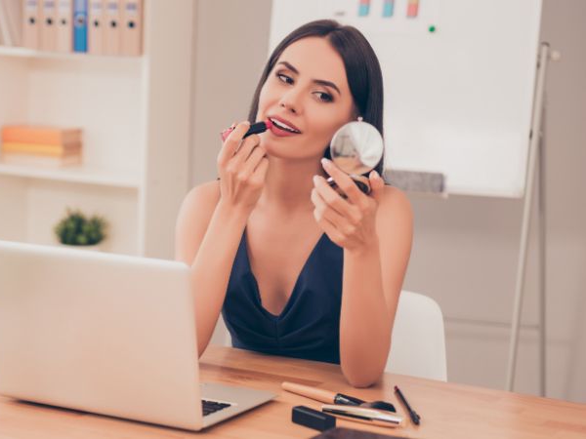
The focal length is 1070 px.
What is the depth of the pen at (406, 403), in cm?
144.0
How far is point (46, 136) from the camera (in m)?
3.734
